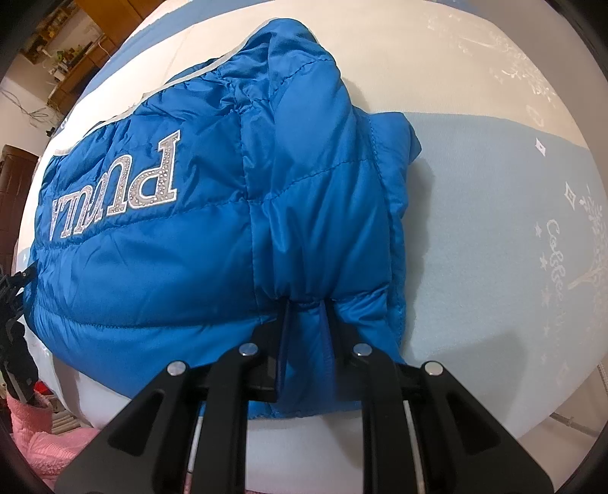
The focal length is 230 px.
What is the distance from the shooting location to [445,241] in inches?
5.18

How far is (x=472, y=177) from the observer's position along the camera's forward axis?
5.31 inches

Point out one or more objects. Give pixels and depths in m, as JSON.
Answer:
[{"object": "blue puffer jacket", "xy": [212, 213], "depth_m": 0.110}, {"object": "bed", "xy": [475, 213], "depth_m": 0.131}]

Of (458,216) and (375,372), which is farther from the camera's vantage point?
(458,216)

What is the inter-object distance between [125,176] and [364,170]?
15.5 cm

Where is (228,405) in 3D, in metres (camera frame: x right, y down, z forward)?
(-0.021, 0.043, 0.051)

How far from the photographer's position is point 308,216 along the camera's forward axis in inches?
3.91

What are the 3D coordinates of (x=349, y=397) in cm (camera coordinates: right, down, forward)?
(1.5, 4.9, 6.6)

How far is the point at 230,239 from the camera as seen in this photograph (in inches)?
4.12

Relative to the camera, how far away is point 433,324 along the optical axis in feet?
0.41

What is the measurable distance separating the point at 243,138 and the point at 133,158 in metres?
0.09

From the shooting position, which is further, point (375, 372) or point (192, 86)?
point (192, 86)

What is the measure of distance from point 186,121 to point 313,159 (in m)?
0.10

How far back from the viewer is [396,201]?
106 millimetres

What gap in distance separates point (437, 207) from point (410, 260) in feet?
0.14

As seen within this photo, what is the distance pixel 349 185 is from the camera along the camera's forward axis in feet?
0.32

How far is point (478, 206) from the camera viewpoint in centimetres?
13.1

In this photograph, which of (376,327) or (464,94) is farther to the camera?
(464,94)
